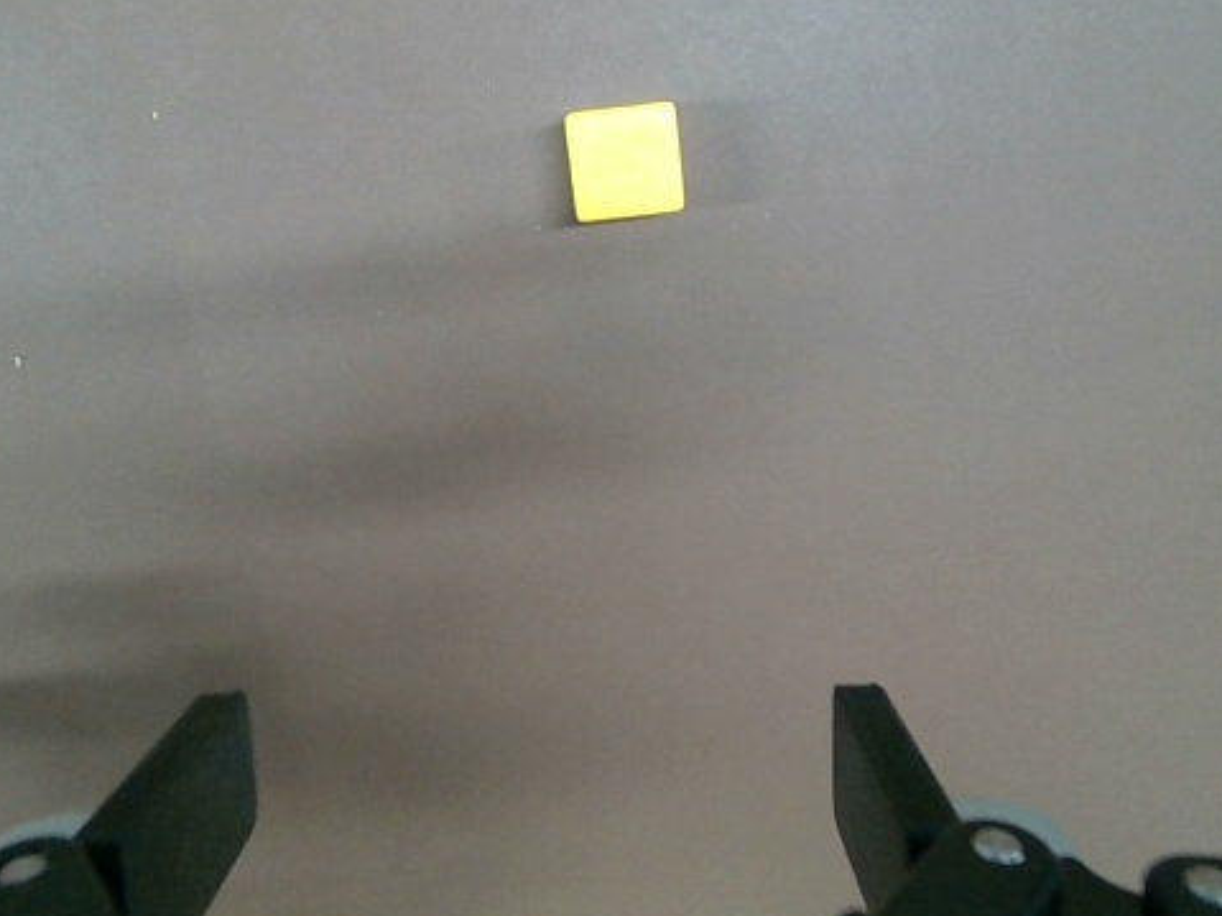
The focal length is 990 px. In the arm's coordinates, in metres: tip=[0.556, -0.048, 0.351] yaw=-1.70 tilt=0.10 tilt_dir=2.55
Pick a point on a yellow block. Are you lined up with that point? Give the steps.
Yellow block: at (621, 149)
Going straight down, the gripper lands at: (611, 321)
Offset right in the image ≈ 0.007 m
Offset up in the image ≈ 0.088 m
Image right, in the arm's axes = (cos(yaw), sin(yaw)) = (cos(-1.70), sin(-1.70)) = (-0.129, -0.992)
Image up, in the arm's axes = (-sin(yaw), cos(yaw)) = (0.992, -0.129)
Move = offset right × image right + offset up × image up = 0.007 × (-0.129, -0.992) + 0.088 × (0.992, -0.129) = (0.086, -0.018) m
Target = tip + move = (0.556, -0.048) + (0.086, -0.018) = (0.642, -0.066) m
Length of the move = √(0.086² + (-0.018)²) = 0.088 m
Lined up (within 0.02 m)? 0.088 ≥ 0.02, so no
